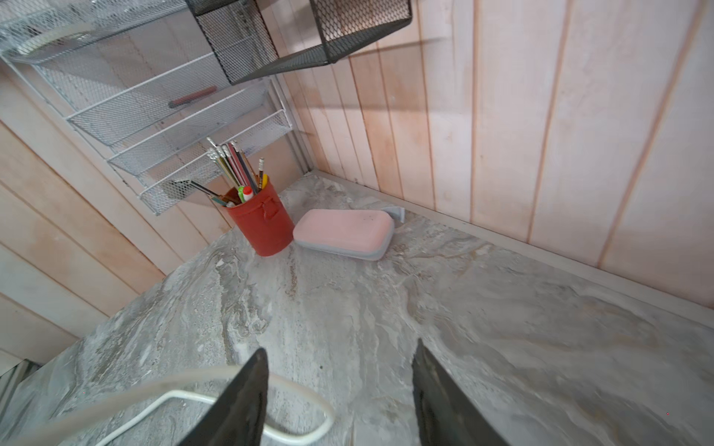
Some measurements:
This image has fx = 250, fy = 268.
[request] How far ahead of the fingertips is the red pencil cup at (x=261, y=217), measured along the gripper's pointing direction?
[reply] 0.327 metres
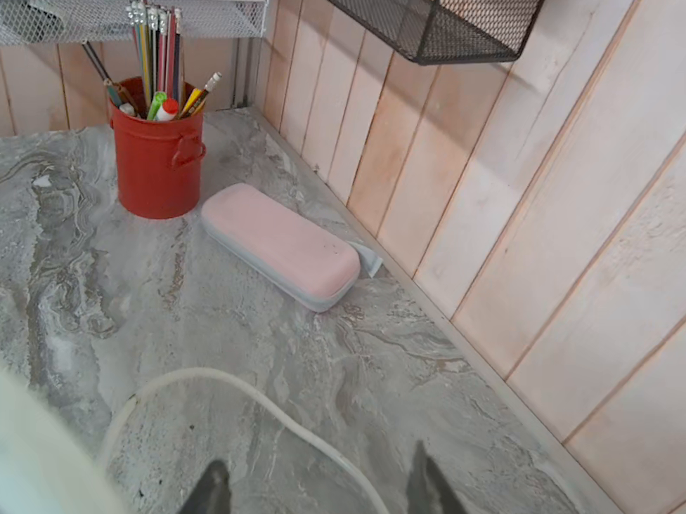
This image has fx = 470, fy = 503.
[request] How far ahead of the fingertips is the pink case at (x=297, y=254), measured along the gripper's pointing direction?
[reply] 0.340 metres
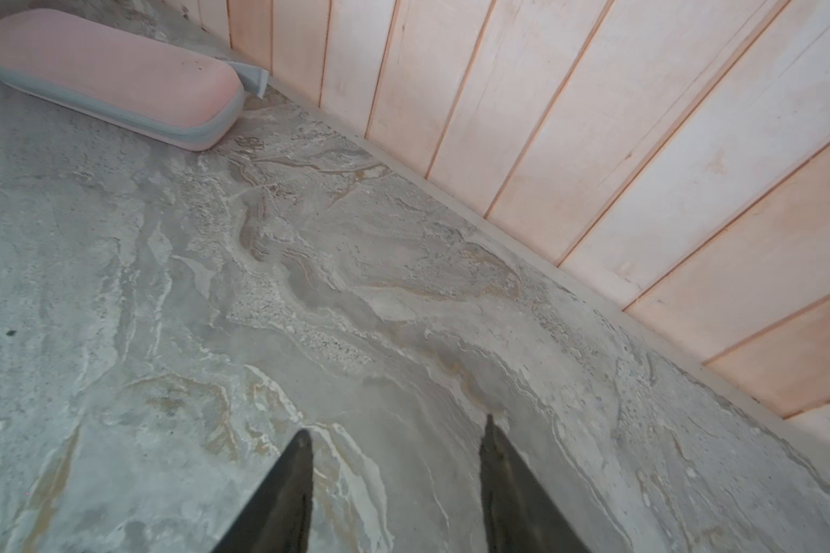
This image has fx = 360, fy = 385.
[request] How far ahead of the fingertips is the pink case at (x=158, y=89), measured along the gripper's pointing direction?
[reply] 0.219 metres
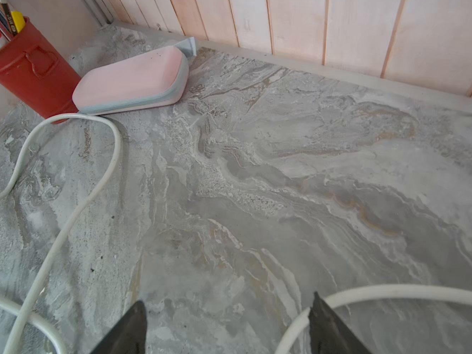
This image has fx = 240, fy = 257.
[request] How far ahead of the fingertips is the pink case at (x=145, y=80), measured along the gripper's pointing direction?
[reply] 0.262 metres
